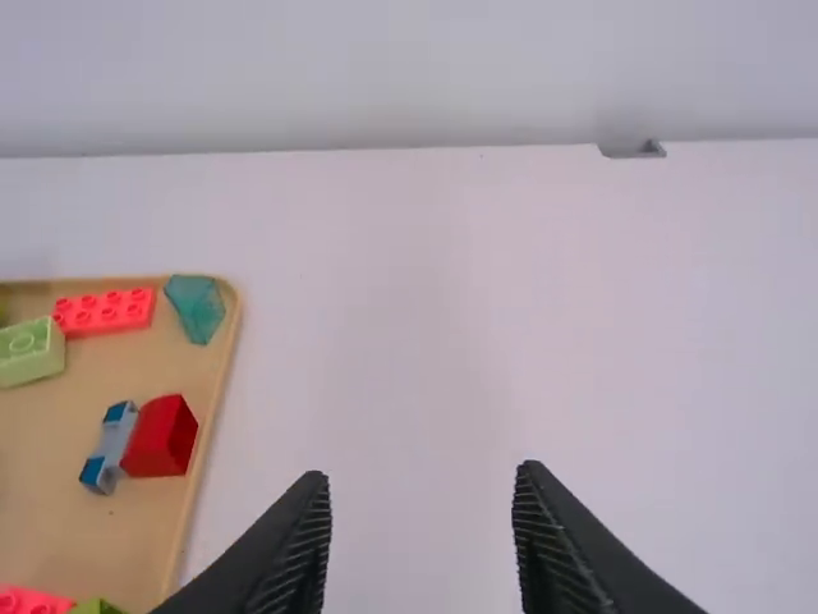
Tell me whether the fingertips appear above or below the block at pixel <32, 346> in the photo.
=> below
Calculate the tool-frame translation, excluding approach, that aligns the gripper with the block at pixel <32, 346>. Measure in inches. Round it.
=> left 9 inches and down 3 inches
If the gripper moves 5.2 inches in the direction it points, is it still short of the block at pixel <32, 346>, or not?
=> yes
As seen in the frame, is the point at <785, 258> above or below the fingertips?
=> above
